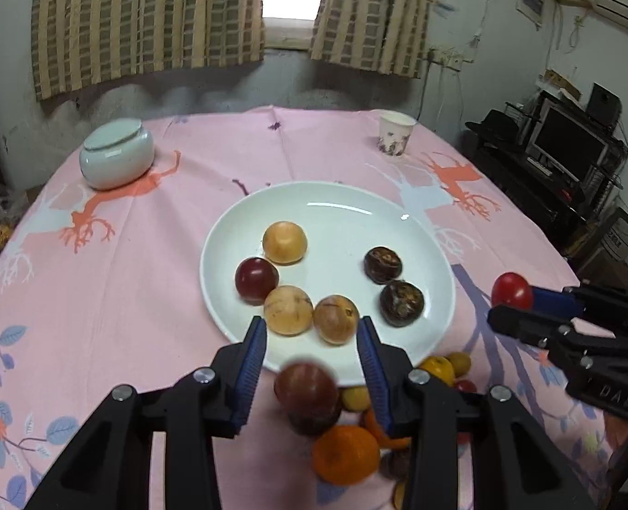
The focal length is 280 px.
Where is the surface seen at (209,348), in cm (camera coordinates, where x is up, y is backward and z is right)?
(-8.1, -22.3, -9.0)

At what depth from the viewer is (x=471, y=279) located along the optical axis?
320mm

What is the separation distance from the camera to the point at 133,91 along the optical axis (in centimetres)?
76.4

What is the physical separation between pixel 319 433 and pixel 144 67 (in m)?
1.043

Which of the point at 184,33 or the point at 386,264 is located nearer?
the point at 386,264

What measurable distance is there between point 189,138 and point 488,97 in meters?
1.483

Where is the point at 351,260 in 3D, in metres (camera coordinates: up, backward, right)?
(-0.006, -0.311, 0.042)

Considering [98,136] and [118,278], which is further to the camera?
[98,136]

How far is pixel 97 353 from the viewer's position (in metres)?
0.190

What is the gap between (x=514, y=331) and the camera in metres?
0.124

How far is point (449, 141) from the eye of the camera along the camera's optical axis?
1295 mm

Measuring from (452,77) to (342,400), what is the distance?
144.6cm

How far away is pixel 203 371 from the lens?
77mm

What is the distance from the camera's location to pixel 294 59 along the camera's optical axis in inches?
34.85

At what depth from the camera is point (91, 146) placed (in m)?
0.308

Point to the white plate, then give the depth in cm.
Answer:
[356, 216], 35.3 cm

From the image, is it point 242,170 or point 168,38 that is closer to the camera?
point 242,170

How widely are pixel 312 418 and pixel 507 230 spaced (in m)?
0.421
